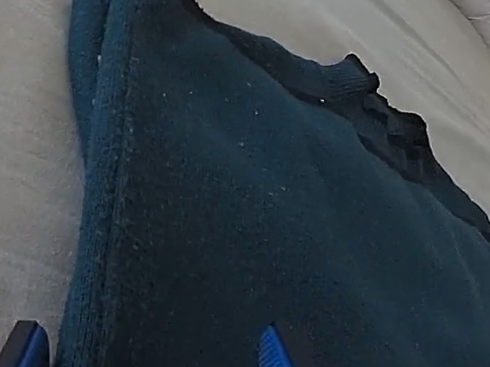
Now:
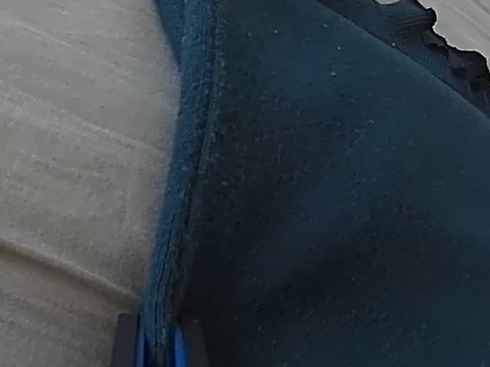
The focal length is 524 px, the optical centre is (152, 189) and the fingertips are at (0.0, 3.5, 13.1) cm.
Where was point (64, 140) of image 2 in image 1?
out of view
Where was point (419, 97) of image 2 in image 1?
[340, 164]
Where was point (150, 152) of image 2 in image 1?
[41, 272]
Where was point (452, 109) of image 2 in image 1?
[375, 177]
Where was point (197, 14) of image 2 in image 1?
[109, 77]
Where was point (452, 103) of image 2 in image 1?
[375, 171]
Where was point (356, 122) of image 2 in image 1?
[269, 186]
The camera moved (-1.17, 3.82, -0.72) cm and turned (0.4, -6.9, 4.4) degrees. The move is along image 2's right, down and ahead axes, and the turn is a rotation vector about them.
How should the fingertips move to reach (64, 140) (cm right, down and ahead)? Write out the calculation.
In image 1: out of view, so can't triangulate
Depth by eye ≈ 13.8 cm
Right of the camera = (x - centre x) · depth / focal length = (64 - 152) · 13.8 / 524 = -2.3 cm
Down from the camera = (y - centre y) · depth / focal length = (140 - 189) · 13.8 / 524 = -1.3 cm
Offset = (right, down, depth) - fingertips = (-2.3, -1.3, 13.8) - (0.0, 3.5, 13.1) = (-2.3, -4.8, 0.7) cm
Is that point where the fingertips would close? no
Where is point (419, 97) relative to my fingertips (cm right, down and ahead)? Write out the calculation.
In image 1: (340, 164)
Lens distortion: too large to triangulate
Depth by eye ≈ 24.5 cm
Right of the camera ≈ 13.9 cm
Down from the camera ≈ -4.8 cm
Offset = (right, down, depth) - fingertips = (13.9, -4.8, 24.5) - (0.0, 3.5, 13.1) = (13.9, -8.3, 11.4) cm
Is that point where the fingertips would close? no
